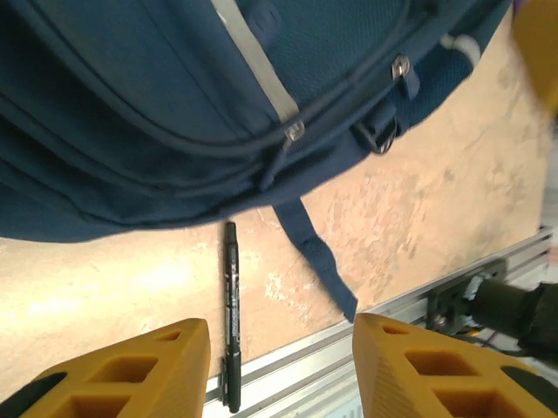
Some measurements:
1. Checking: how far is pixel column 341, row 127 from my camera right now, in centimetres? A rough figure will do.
Approximately 20 cm.
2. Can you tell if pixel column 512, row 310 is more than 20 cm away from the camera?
yes
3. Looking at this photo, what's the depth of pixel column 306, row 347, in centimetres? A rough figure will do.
29 cm or so.
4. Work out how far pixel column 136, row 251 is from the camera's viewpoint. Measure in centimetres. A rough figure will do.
Somewhere near 19 cm.
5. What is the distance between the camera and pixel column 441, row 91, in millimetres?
That's 244 mm.
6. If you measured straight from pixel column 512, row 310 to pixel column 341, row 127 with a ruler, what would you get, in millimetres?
The distance is about 340 mm.
